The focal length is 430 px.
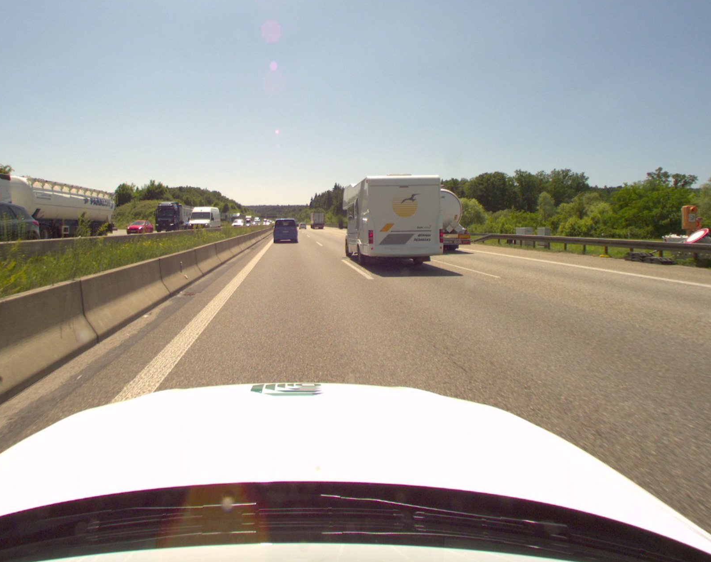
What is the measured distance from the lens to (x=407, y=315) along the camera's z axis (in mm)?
7196

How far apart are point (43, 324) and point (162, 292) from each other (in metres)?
3.86

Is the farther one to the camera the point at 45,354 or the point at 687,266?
the point at 687,266

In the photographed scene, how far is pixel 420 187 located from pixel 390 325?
22.4 ft

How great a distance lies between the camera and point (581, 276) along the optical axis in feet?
41.0

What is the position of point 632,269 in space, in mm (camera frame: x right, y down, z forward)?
(7944, -465, 14452)

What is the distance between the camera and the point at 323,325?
6353mm

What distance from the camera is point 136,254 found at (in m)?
8.63

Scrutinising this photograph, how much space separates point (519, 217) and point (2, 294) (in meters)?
81.0

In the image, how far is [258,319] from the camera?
6654 millimetres

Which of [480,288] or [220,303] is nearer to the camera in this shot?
[220,303]

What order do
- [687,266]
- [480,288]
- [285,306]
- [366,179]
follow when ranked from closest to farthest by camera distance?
1. [285,306]
2. [480,288]
3. [366,179]
4. [687,266]

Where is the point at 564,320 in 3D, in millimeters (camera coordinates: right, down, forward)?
(2984, 512, 7166)

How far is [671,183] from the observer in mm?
66616

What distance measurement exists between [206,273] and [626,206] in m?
69.3

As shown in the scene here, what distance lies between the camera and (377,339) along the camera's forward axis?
18.9 feet

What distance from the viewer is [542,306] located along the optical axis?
825cm

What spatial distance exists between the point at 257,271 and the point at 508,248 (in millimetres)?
15606

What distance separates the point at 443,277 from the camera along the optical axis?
12036 mm

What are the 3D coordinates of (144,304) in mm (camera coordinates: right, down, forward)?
(-3708, 424, 7133)

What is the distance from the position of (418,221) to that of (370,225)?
57.3 inches

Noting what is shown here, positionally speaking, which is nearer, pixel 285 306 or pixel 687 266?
pixel 285 306

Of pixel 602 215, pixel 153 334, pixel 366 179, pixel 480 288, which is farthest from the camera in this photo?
pixel 602 215
